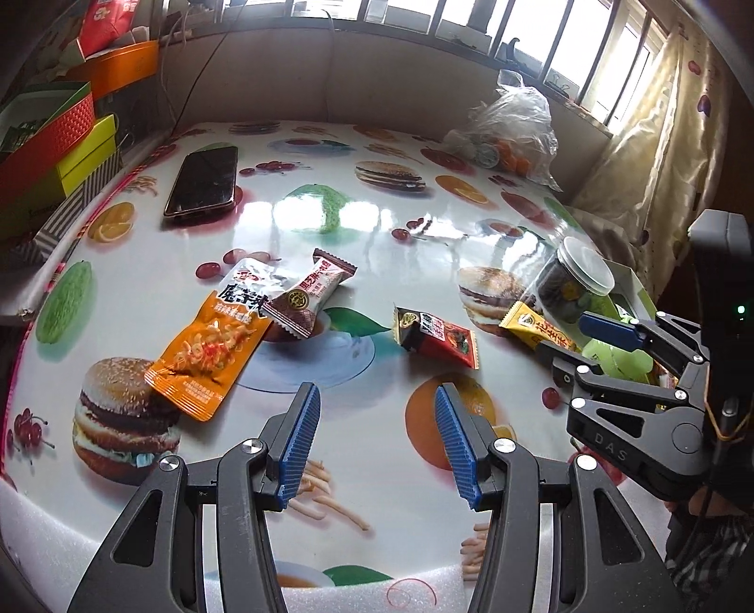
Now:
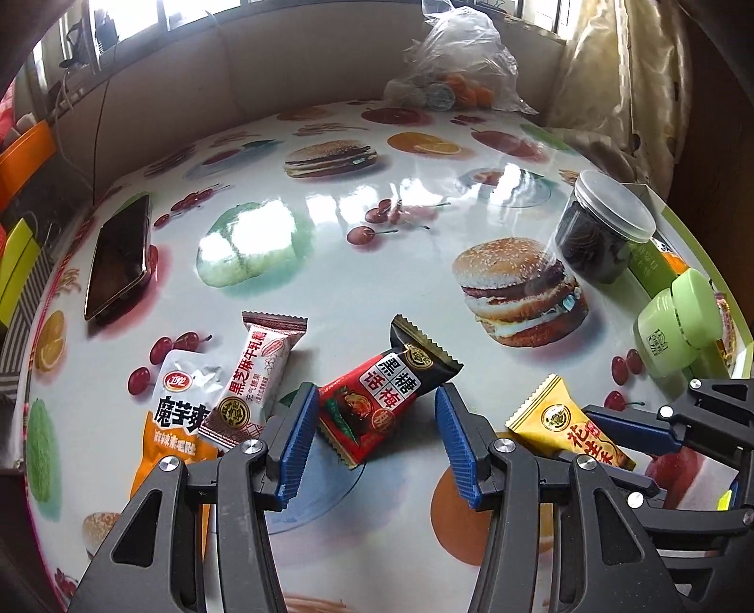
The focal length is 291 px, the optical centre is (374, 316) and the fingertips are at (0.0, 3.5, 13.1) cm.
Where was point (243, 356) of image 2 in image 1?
[313, 271]
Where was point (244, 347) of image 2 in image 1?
[314, 267]
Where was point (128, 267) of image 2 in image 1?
[216, 192]
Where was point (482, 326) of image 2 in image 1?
[466, 312]
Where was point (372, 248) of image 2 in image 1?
[406, 244]
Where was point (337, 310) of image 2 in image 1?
[374, 271]
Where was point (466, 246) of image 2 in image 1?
[470, 265]
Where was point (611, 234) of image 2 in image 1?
[577, 285]
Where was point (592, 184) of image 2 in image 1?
[571, 247]
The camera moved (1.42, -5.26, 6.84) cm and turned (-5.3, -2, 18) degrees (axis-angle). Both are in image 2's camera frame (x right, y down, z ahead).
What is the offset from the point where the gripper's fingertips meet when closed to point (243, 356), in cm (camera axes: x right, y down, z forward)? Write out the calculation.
Match in image 1: (313, 271)
Lens distortion: small
Corrected for the turn = (313, 271) rotated by (5.3, 2, -18) degrees = (307, 264)
Disparity in y = 264 - 356 = -92 px
Pixels from centre = 264 - 316 = -52 px
Depth = (focal length · move down - pixels from centre · move ahead) / disparity = (291 · (-5.26) - (-52) · 6.84) / (-92) = (-1530.66 - (-355.68)) / (-92) = -1174.98 / (-92) = 12.8 cm
Right of the camera ≈ -6.2 cm
Down from the camera ≈ 1.9 cm
From the fingertips = (right, down, depth) - fingertips = (-6.2, 1.9, 12.8) - (0.0, 3.5, 13.1) = (-6.2, -1.6, -0.3) cm
Is that point where the fingertips would close? no
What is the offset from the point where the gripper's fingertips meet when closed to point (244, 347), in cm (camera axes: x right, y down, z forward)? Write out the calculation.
Match in image 1: (314, 267)
Lens distortion: small
Corrected for the turn = (314, 267) rotated by (5.3, 2, -18) degrees = (307, 259)
Disparity in y = 259 - 347 = -88 px
Pixels from centre = 259 - 316 = -57 px
Depth = (focal length · move down - pixels from centre · move ahead) / disparity = (291 · (-5.26) - (-57) · 6.84) / (-88) = (-1530.66 - (-389.88)) / (-88) = -1140.78 / (-88) = 13.0 cm
Right of the camera ≈ -6.3 cm
Down from the camera ≈ 1.5 cm
From the fingertips = (right, down, depth) - fingertips = (-6.3, 1.5, 13.0) - (0.0, 3.5, 13.1) = (-6.3, -2.0, -0.1) cm
Is that point where the fingertips would close? no
